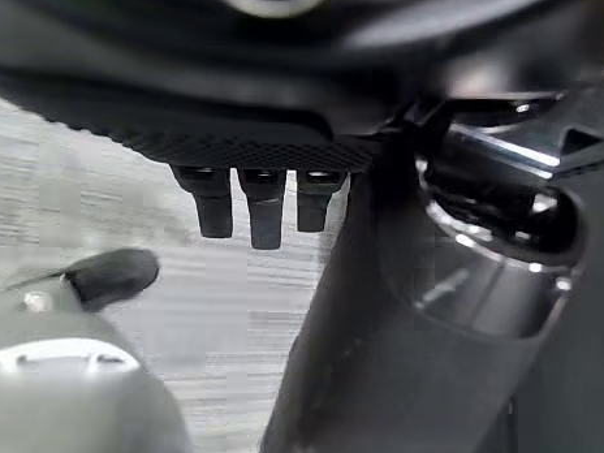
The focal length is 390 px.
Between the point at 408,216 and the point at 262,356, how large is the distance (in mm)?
639

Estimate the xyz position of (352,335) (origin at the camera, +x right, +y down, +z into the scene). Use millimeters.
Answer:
(10, 21, 74)

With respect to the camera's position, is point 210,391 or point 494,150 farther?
point 210,391

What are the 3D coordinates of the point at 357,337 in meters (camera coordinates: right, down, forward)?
(0.010, 0.021, 0.073)

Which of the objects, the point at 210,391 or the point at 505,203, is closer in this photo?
the point at 505,203

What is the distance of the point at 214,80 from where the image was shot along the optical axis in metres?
0.057

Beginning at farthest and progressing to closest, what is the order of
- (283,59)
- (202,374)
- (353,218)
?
(202,374), (353,218), (283,59)

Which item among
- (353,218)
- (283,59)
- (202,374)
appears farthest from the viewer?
(202,374)

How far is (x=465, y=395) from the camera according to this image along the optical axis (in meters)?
0.068

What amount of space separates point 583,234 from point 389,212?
3.0cm

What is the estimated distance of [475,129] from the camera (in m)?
0.059

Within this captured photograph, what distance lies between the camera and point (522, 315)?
0.060 metres

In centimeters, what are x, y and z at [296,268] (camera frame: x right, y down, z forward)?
(-1.0, 7.6, 70.8)

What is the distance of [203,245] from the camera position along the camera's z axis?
2.096ft

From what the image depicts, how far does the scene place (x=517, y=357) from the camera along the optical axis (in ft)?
0.210

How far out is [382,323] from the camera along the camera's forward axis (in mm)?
69

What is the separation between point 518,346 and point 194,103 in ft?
0.210

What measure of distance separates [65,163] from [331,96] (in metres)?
0.618

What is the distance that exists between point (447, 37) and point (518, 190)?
2.7 cm

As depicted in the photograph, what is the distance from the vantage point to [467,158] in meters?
0.060

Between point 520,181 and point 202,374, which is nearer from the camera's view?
point 520,181

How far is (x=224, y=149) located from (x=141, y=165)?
23.13 inches

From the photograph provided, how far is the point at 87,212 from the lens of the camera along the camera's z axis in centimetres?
57.2
